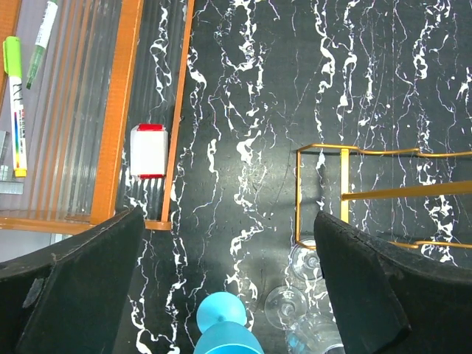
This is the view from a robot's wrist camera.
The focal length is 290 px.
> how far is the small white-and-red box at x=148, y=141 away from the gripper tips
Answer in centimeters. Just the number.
30.9
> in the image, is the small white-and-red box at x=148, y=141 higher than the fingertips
yes
